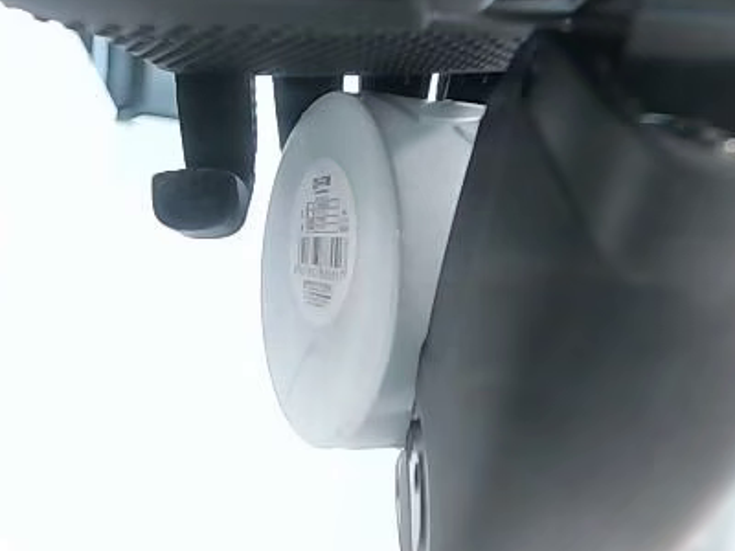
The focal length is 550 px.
Depth of the white sticker @ column 327, row 245 from the viewer? I need it in cm.
8.9
The white sticker @ column 327, row 245 is how far from the cup @ column 339, row 364? I need it in cm.
1.9
how far apart the point at column 311, row 392 and the point at column 491, row 395
I need it in cm.
4.0
How big is the depth gap between the cup @ column 339, row 364 and the point at column 335, row 28? I need it in cm.
2.8
For the point at column 344, row 351 and the point at column 478, row 158, whose distance to the camera is larger?
point at column 344, row 351
From the camera's viewpoint, is the point at column 311, row 392 closer in than the point at column 491, row 395? True or false?
false
distance from camera to the point at column 438, row 535? I need it in cm.
7.5
